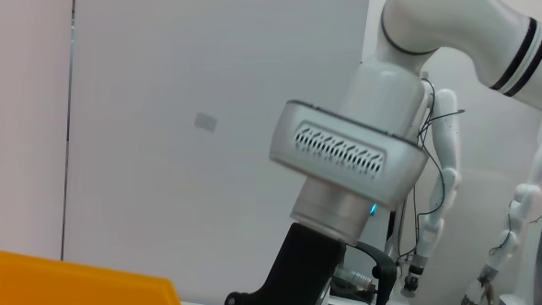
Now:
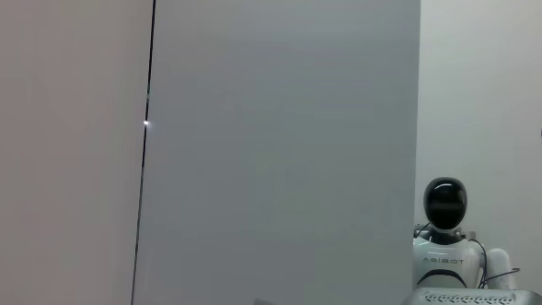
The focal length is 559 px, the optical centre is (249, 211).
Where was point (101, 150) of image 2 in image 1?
out of view
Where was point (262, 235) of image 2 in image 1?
[206, 45]
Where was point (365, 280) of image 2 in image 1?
[309, 98]
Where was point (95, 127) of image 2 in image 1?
out of view
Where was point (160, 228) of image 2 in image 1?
[96, 31]
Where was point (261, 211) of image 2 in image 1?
[206, 19]
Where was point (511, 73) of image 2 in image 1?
out of view
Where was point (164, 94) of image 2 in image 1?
out of view
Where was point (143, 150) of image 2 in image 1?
out of view
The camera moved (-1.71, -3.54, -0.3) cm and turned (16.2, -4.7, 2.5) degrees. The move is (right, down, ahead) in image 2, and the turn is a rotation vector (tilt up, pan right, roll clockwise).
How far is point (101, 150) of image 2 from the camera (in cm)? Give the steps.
In image 1: out of view, so can't triangulate
Depth: about 73.4 cm
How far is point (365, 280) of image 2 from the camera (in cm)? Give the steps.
In image 1: (309, 98)
Lens distortion: small
Corrected for the turn = (309, 98) rotated by (-16.2, 4.7, -2.5) degrees = (353, 254)
Shift in y = 254 - 280 = -26 px
Pixels from centre = 254 - 211 = 43 px
Depth = (focal length * move down - pixels from centre * move ahead) / shift = (559 * (-3.54) - 43 * (-0.3)) / (-26) = (-1978.86 - (-12.9)) / (-26) = -1965.96 / (-26) = 75.6 cm
